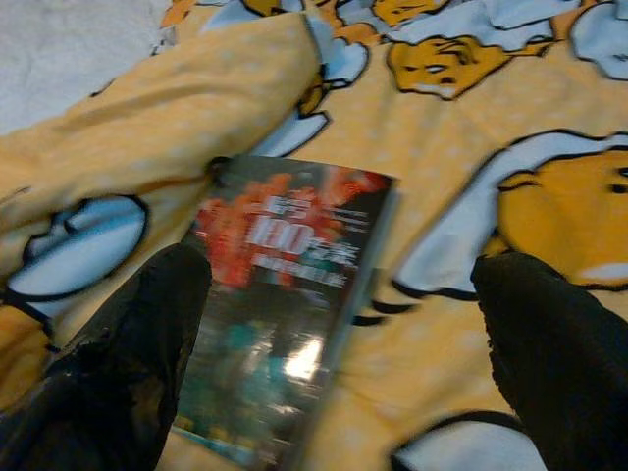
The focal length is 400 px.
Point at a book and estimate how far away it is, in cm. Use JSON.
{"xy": [286, 313], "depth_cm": 23.8}
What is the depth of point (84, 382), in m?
0.056
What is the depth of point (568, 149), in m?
0.276
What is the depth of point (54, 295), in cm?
25.8
